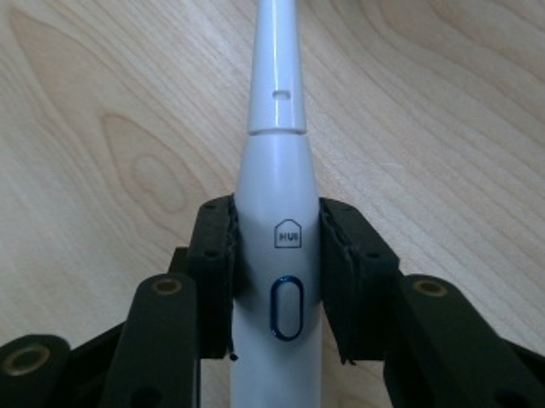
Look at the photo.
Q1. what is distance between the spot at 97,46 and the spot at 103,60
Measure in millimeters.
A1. roughly 6 millimeters

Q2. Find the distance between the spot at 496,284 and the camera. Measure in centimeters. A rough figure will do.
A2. roughly 12 centimeters

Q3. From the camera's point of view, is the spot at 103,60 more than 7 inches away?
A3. no

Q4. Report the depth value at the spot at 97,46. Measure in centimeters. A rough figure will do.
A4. roughly 13 centimeters

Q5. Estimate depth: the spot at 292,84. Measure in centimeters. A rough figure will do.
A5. roughly 9 centimeters

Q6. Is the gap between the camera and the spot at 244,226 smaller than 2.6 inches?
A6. no

